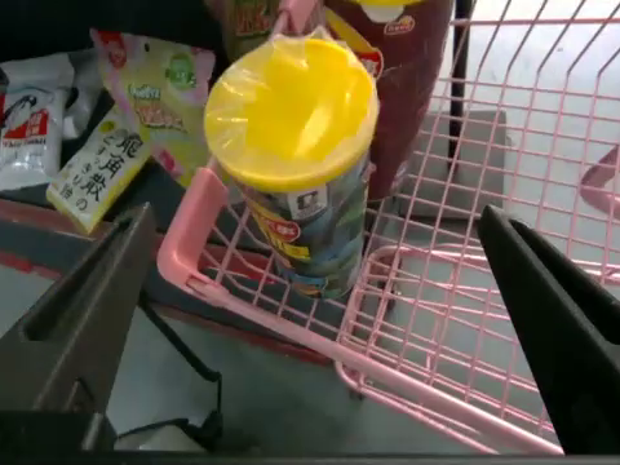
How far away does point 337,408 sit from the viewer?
0.889 m

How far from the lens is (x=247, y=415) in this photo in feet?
3.048

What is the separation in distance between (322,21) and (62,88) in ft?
1.901

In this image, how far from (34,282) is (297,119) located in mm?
1271

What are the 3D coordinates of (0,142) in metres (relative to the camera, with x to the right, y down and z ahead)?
(-0.494, -0.143, 0.640)

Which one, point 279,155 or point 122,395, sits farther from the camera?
point 122,395

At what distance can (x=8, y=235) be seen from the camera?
3.826ft

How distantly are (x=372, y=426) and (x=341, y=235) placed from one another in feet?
2.507

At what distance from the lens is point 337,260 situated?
0.815ft

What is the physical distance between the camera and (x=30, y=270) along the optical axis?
3.717 feet

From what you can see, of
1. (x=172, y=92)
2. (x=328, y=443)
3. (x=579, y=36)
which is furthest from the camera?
(x=579, y=36)

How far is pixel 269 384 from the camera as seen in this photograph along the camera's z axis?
3.087ft

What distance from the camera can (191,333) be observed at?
3.369 feet

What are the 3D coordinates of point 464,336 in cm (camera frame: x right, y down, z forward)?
(32.1, 21.9, 91.3)

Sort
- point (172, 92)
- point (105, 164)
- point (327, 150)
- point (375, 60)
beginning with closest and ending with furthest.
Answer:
point (327, 150), point (375, 60), point (172, 92), point (105, 164)

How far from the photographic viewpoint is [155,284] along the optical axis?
0.992 meters

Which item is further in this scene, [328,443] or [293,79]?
[328,443]

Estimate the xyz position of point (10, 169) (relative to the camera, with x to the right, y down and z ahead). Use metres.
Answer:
(-0.470, -0.098, 0.631)

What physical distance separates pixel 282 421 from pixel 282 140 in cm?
87.3

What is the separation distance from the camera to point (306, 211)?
177 millimetres

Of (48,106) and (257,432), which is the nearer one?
(48,106)

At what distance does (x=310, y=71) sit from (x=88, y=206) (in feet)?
1.619

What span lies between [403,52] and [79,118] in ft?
1.934
